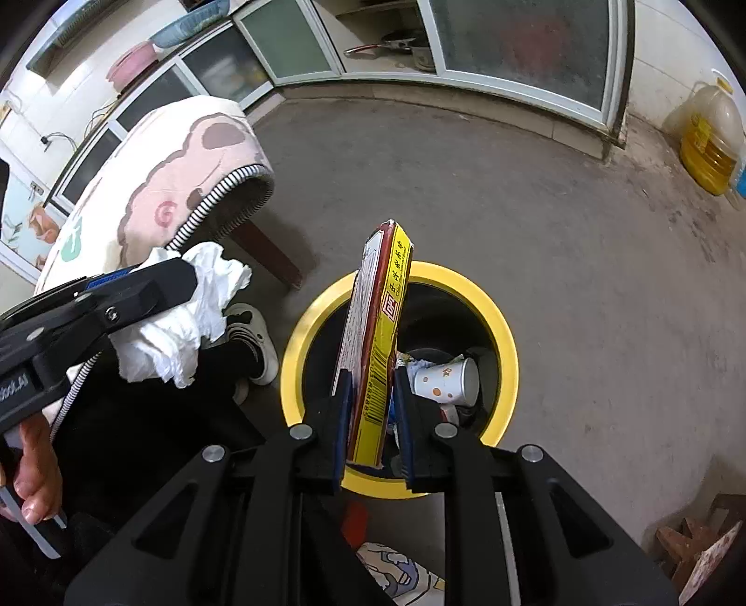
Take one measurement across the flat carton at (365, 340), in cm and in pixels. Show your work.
Real span ≈ 2.4 cm
Edge pixels: (342, 337), (395, 346)
Span in the image = √((395 - 342)² + (346 - 337)²) = 54 px
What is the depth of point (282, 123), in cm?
123.7
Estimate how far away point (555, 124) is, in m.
0.622
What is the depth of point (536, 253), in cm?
57.0
